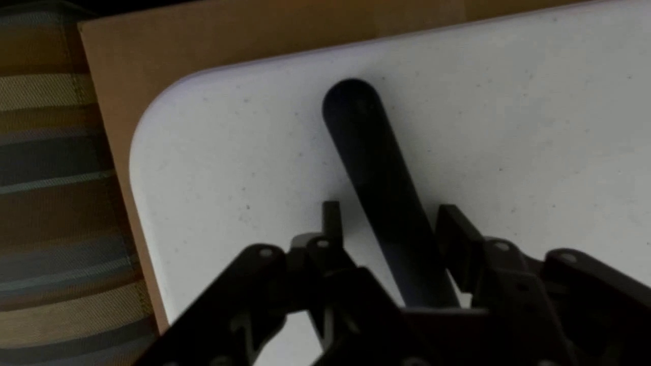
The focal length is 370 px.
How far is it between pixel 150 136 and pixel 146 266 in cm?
8.7

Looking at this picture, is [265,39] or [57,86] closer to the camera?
[265,39]

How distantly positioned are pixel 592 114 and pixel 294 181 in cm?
13.5

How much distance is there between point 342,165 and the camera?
16.5 cm

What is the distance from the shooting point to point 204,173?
0.164 m

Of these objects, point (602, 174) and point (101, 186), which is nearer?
point (602, 174)

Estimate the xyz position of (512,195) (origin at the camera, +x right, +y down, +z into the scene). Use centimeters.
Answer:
(8.5, 0.5, 17.1)

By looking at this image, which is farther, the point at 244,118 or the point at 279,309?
the point at 244,118

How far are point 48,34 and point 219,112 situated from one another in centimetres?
13.3

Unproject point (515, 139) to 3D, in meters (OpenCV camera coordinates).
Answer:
(0.084, -0.020, 0.165)

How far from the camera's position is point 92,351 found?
25.1 centimetres

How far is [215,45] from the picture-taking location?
0.599ft

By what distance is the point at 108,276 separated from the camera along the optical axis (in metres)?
0.241

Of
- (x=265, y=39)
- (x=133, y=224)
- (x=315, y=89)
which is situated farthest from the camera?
(x=133, y=224)

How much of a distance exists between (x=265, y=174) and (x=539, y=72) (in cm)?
12.6

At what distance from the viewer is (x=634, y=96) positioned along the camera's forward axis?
164 millimetres

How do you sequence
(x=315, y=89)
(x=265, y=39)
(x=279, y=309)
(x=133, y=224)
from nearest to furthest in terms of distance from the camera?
1. (x=279, y=309)
2. (x=315, y=89)
3. (x=265, y=39)
4. (x=133, y=224)

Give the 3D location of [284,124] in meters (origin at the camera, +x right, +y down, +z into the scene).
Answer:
(-0.018, -0.026, 0.160)

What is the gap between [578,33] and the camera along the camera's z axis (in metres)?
0.157

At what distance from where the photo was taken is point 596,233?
17.7 cm

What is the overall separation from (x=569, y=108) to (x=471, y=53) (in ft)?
0.167

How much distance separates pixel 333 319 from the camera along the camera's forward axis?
0.326ft

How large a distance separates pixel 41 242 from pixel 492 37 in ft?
0.901
